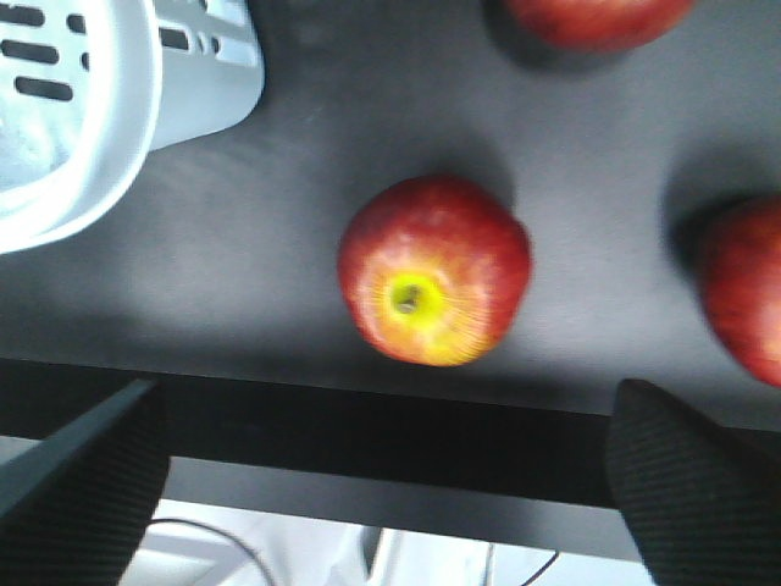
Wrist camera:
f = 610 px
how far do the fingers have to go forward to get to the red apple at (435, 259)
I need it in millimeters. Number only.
95
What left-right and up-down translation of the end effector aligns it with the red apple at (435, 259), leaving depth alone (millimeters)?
right 16 / up 2
